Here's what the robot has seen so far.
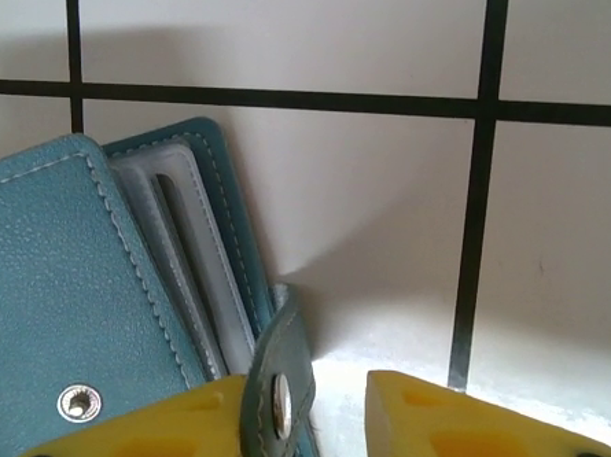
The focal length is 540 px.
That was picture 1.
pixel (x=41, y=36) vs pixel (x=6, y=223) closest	pixel (x=6, y=223)
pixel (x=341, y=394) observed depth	13 cm
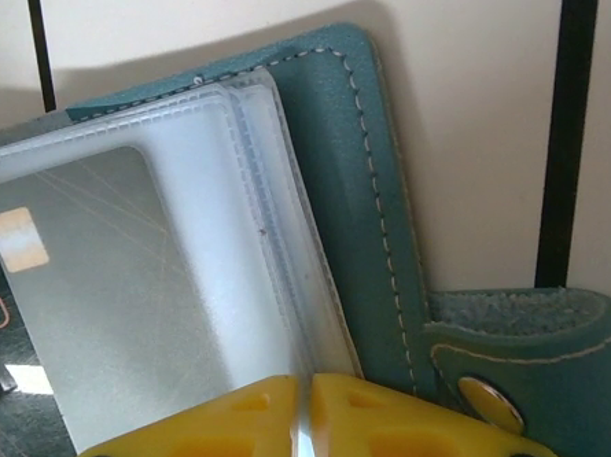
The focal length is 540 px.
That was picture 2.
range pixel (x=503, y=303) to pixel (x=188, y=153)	5 cm
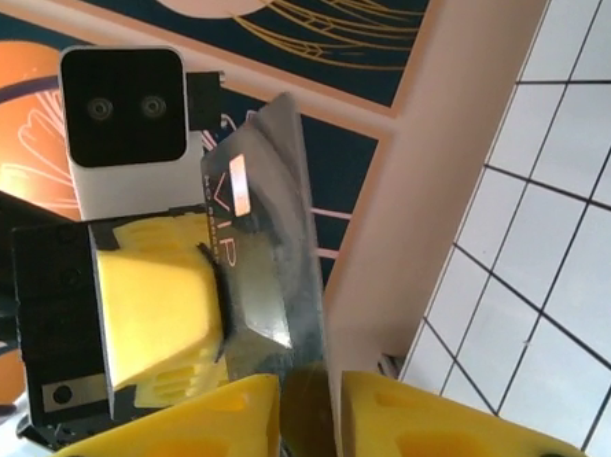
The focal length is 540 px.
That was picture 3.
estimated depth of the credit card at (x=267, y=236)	9 cm
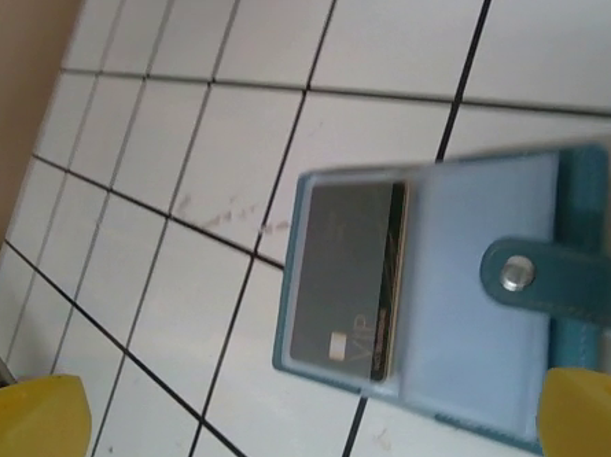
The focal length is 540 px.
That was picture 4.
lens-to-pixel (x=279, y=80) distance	33 cm
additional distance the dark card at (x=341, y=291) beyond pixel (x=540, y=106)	3 cm
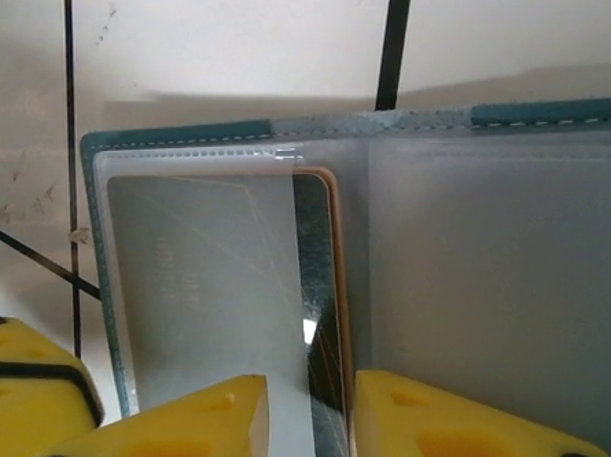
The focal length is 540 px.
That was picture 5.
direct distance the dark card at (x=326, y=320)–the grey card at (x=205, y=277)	3 cm
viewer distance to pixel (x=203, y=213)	11 cm
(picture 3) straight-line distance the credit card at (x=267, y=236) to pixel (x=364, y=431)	4 cm
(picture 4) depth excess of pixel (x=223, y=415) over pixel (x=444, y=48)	5 cm
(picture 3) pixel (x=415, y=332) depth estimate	76 cm
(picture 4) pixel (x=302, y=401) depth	27 cm
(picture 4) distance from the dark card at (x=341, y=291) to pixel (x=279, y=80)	15 cm
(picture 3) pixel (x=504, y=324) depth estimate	51 cm
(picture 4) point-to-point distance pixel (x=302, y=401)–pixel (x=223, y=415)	6 cm
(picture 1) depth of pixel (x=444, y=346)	12 cm
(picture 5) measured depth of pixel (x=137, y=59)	13 cm
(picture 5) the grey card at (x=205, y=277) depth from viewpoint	11 cm
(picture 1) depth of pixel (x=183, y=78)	12 cm
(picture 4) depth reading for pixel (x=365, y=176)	25 cm
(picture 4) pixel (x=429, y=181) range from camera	23 cm
